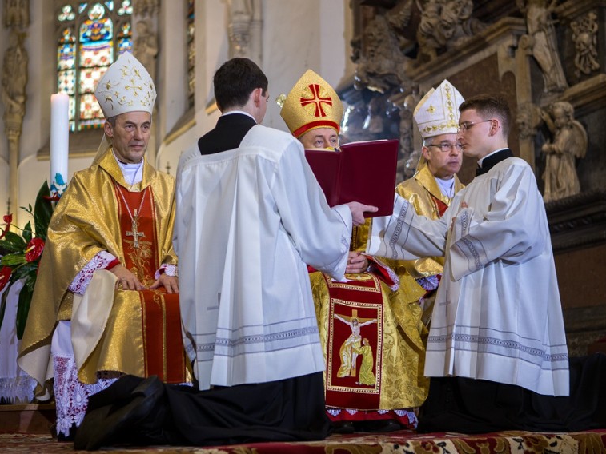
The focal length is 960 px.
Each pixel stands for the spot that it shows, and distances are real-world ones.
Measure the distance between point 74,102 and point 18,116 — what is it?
3.84ft

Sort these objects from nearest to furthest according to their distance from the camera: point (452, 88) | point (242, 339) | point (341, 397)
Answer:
point (242, 339)
point (341, 397)
point (452, 88)

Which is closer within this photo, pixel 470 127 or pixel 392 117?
pixel 470 127

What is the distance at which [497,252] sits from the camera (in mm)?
4257

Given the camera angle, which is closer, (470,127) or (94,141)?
(470,127)

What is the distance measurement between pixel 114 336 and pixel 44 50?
1745 centimetres

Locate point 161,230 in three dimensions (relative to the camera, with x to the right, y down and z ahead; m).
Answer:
(-0.71, 0.02, 4.85)

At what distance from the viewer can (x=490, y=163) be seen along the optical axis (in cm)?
459

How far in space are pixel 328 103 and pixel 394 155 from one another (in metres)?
1.08

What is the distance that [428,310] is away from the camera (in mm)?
5249

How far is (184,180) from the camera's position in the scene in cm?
405

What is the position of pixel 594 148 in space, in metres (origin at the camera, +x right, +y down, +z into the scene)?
(2.17, -0.59, 7.17)

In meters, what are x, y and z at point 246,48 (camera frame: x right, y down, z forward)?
(-0.87, -2.73, 14.65)

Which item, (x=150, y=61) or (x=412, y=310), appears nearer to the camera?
(x=412, y=310)

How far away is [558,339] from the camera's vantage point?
4465mm

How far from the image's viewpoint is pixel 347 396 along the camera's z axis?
4505 mm

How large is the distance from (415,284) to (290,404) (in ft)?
4.94

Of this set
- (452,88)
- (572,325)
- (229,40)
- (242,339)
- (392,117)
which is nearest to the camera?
(242,339)

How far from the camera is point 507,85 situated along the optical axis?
7924 millimetres

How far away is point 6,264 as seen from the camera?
17.2ft

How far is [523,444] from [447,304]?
34.4 inches

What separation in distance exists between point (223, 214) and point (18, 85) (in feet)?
57.1

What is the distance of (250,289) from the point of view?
3.68 meters
